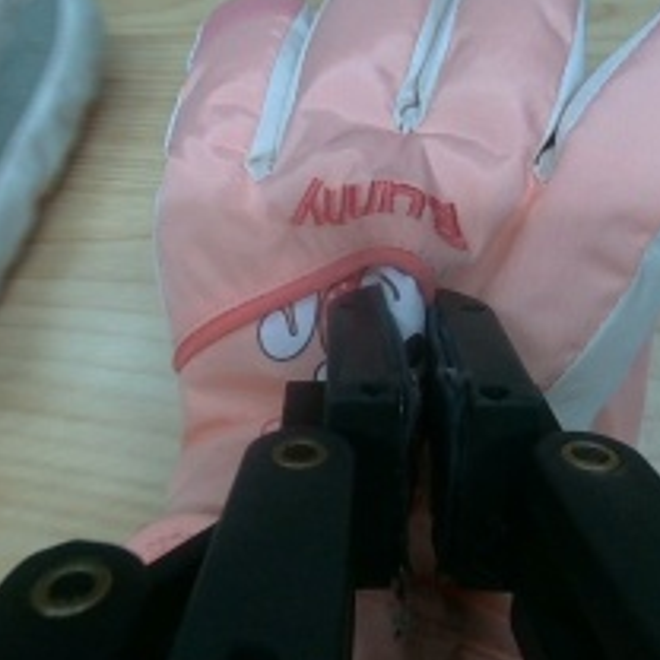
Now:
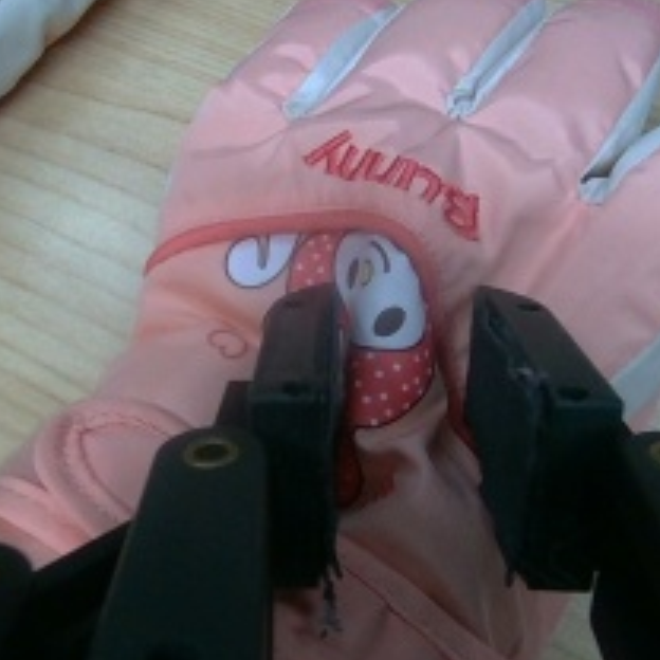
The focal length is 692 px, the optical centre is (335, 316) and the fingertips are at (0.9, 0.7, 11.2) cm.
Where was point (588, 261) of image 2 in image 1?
[553, 231]
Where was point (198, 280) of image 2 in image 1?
[237, 367]
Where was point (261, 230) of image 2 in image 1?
[283, 299]
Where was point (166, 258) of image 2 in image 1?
[195, 354]
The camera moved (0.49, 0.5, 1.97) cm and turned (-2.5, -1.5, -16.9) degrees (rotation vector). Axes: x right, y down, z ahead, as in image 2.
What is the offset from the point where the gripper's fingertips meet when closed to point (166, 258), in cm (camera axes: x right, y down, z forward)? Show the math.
Match in image 1: (195, 354)
Lens distortion: small
Corrected for the turn = (195, 354) rotated by (2.5, 1.5, 16.9) degrees = (213, 285)
Parallax in x = 213 − 166 = 47 px
Pixels from centre = 213 − 335 = -122 px
Depth = (focal length × move right − pixels from centre × move ahead) ÷ parallax = (692 × 0.49 − (-122) × 1.97) ÷ 47 = (339.08 − (-240.34)) ÷ 47 = 579.42 ÷ 47 = 12.3 cm
Right of the camera = (x − centre x) × depth ÷ focal length = (166 − 335) × 12.3 ÷ 692 = -3.0 cm
Down from the camera = (y − centre y) × depth ÷ focal length = (258 − 316) × 12.3 ÷ 692 = -1.0 cm
Offset = (right, down, depth) − fingertips = (-3.0, -1.0, 12.3) − (0.9, 0.7, 11.2) = (-3.9, -1.7, 1.1) cm
Between the fingers? no
